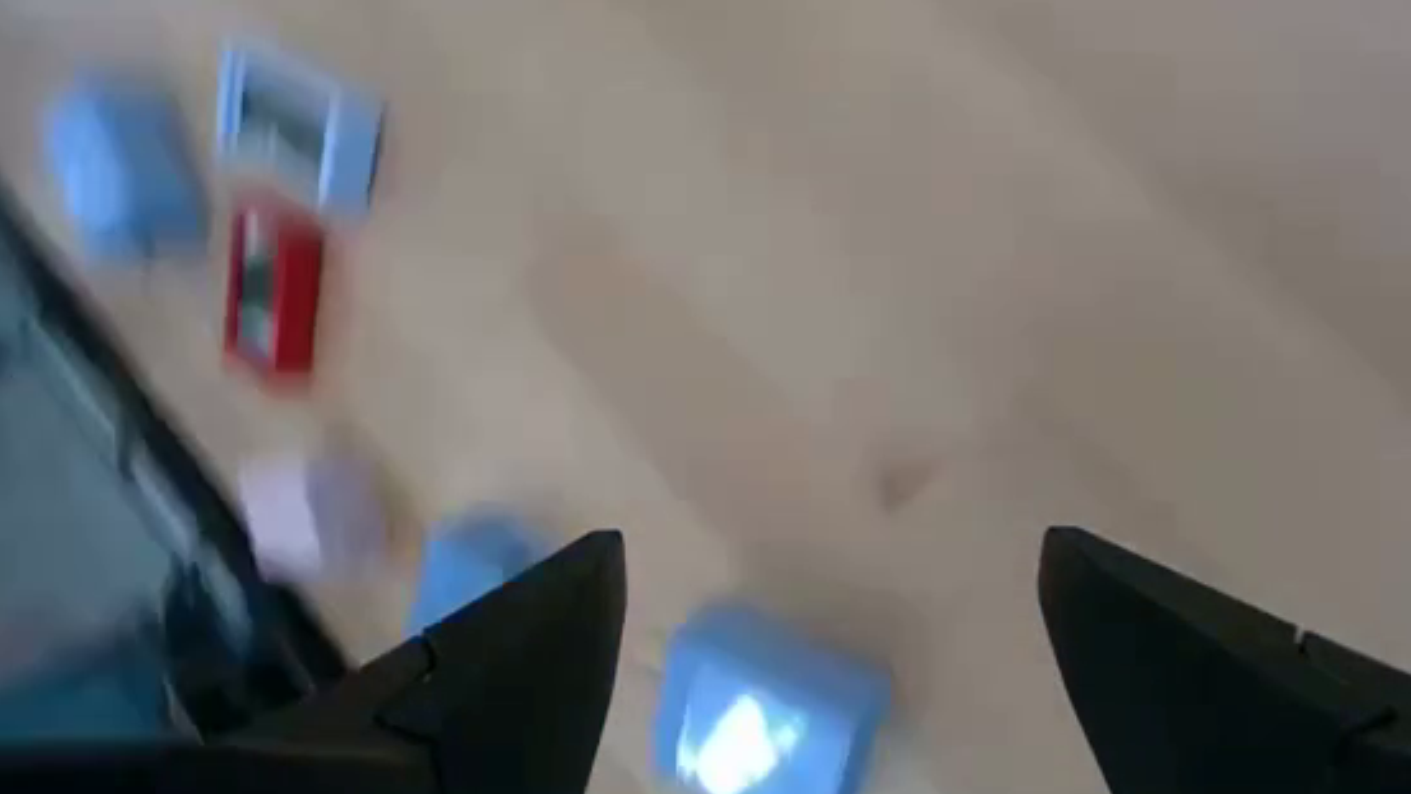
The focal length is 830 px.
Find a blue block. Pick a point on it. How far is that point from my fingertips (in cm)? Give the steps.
Where the fingertips would meet: at (845, 564), depth ≈ 10.9 cm
Blue block: at (771, 713), depth ≈ 20.8 cm
Forward = object depth − fingertip depth = 20.8 − 10.9 = 9.9 cm
Right of the fingertips ≈ -0.9 cm
Down from the fingertips ≈ 5.5 cm
Distance = √(forward² + right² + down²) = √(9.9² + (-0.9)² + 5.5²) = 11.4 cm
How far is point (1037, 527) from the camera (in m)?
0.19
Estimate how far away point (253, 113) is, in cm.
27.6
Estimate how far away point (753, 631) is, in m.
0.23
